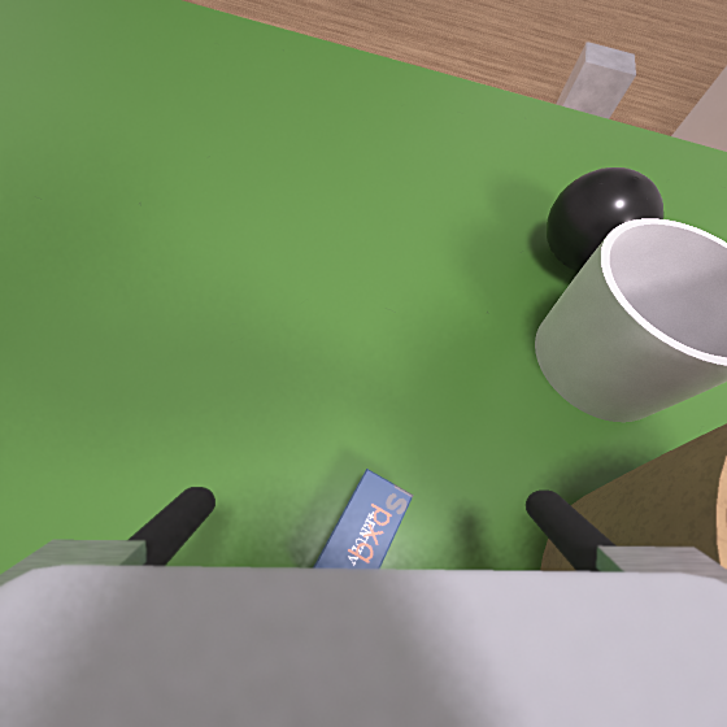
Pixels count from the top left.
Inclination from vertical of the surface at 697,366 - 0 degrees
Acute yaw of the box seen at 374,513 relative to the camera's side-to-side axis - 62 degrees
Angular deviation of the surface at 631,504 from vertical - 4 degrees
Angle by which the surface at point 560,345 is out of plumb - 3 degrees
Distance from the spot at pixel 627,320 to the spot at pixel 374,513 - 141 mm
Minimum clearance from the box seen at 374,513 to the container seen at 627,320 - 113 mm
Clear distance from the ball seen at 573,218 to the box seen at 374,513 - 188 mm
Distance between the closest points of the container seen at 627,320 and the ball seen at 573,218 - 10 mm
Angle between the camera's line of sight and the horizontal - 60 degrees
